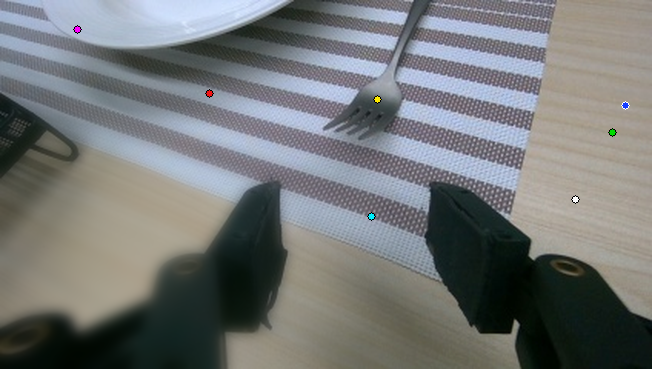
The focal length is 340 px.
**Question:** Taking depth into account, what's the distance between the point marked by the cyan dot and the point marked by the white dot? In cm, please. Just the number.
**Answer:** 8.6

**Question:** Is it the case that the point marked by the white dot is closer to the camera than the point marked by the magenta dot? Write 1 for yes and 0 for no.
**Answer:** 1

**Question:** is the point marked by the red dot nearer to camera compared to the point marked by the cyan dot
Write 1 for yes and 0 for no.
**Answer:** 0

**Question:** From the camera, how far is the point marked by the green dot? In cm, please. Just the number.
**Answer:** 15.0

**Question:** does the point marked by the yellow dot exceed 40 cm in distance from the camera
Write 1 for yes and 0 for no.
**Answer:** 0

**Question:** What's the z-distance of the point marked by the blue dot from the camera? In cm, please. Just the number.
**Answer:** 15.6

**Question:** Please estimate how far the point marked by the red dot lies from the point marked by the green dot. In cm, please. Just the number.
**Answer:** 20.6

